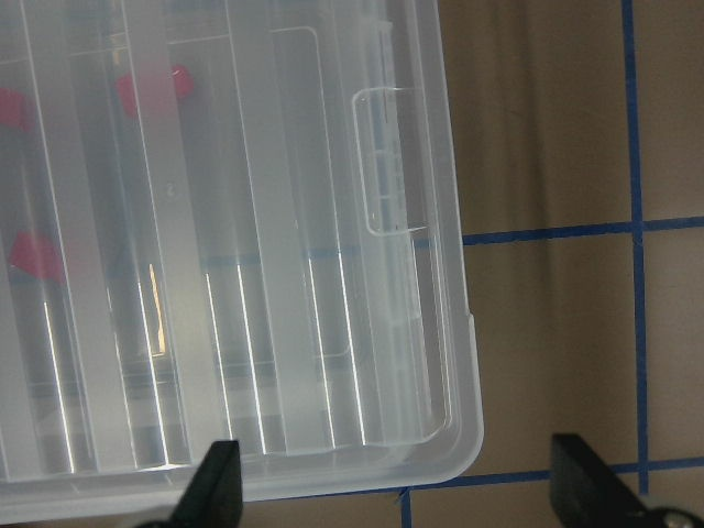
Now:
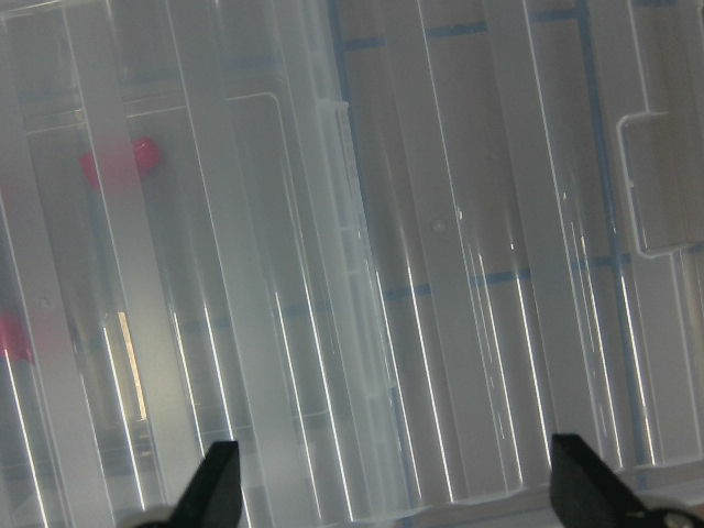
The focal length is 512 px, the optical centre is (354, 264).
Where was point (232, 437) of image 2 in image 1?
[254, 372]
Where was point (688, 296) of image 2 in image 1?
out of view
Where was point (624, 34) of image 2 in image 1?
out of view
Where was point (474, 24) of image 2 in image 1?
out of view
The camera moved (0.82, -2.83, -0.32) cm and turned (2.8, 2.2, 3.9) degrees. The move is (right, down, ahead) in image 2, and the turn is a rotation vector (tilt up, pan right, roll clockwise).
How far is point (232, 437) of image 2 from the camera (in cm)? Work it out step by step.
Same point in image 1: (254, 372)
Lens distortion: small
Corrected for the turn = (254, 372) rotated by (-2.8, -2.2, -3.9) degrees = (241, 407)
Disparity in y = 407 − 437 = -30 px
Pixels from centre = 407 − 264 = 143 px
Depth = (focal length × move down − pixels from centre × move ahead) ÷ disparity = (512 × (-2.83) − 143 × (-0.32)) ÷ (-30) = (-1448.96 − (-45.76)) ÷ (-30) = -1403.2 ÷ (-30) = 46.8 cm
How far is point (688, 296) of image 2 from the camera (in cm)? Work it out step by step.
Same point in image 1: out of view, so can't triangulate
Depth ≈ 50.3 cm
